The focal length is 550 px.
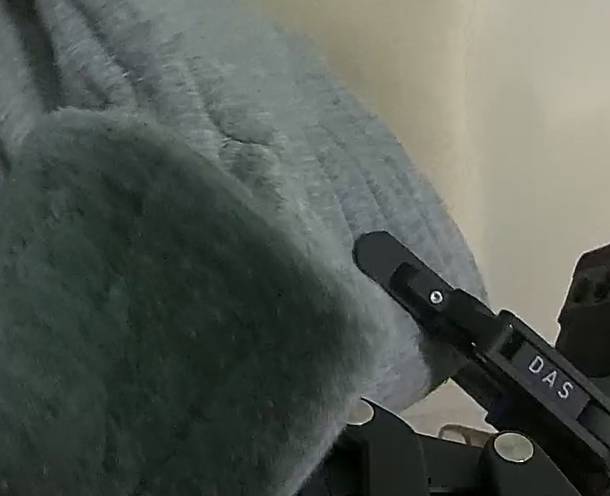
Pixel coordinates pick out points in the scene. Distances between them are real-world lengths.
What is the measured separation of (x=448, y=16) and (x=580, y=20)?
11.0 cm

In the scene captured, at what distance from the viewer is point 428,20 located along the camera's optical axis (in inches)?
15.59

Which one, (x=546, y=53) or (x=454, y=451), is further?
(x=546, y=53)

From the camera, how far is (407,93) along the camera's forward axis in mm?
418

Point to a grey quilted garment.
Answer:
(162, 86)

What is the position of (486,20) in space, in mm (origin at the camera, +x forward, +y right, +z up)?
(385, 150, 165)

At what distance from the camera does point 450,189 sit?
0.429m

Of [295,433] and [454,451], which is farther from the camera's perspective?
[454,451]

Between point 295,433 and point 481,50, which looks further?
point 481,50

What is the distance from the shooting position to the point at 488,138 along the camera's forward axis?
1.349 ft

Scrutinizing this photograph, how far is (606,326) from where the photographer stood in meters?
0.189

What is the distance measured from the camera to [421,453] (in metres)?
0.078

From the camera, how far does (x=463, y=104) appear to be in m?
0.408

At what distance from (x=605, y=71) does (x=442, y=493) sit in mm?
392

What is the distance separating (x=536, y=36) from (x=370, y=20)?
13.7 cm

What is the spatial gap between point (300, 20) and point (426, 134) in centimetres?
14.2

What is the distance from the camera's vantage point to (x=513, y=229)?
0.426m

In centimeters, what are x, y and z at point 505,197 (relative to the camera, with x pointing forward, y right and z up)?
(42.0, 16.3, 3.4)
